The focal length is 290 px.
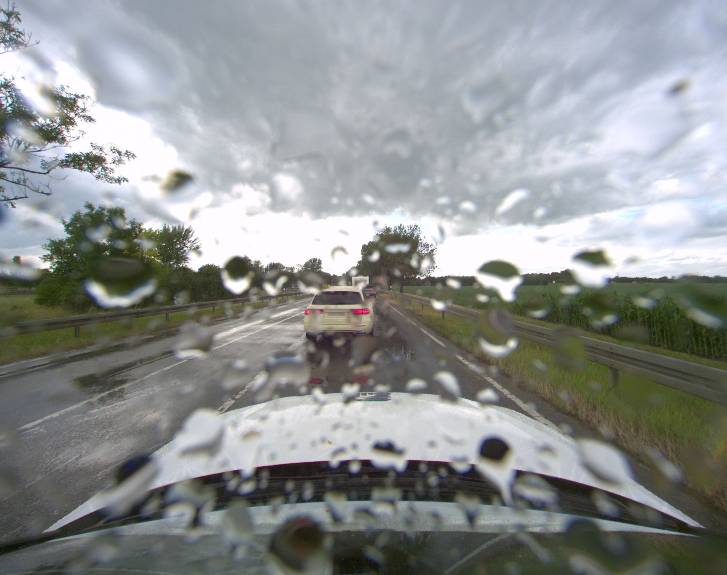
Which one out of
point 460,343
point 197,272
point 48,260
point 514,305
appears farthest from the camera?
point 197,272

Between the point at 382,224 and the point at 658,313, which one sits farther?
the point at 382,224

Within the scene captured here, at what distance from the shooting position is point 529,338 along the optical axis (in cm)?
552

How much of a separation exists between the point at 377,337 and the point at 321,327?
4.56 ft

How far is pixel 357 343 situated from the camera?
707cm

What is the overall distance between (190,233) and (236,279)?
36.2 feet

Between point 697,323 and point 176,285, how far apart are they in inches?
1624

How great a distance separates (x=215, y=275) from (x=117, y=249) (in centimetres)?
1595

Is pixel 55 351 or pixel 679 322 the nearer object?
pixel 55 351

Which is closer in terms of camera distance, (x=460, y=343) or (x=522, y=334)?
(x=522, y=334)

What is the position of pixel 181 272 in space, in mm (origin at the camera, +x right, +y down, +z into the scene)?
(-28059, -2366, 45030)

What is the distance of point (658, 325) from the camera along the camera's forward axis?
35.3 ft

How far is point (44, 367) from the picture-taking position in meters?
7.70

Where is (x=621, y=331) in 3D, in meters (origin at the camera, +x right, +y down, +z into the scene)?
(10.79, 1.81, 12.29)

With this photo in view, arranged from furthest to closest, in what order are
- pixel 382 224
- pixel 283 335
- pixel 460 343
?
pixel 382 224
pixel 283 335
pixel 460 343

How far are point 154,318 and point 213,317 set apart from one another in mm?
2496

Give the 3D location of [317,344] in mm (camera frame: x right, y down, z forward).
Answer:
(-1093, 1333, 6997)

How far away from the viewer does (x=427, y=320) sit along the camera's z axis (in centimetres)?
1152

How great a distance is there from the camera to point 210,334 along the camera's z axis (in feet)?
30.8

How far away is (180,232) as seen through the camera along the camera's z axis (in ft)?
147

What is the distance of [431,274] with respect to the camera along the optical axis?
141 ft

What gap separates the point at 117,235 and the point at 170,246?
20.4 meters

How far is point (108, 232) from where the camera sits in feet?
84.7
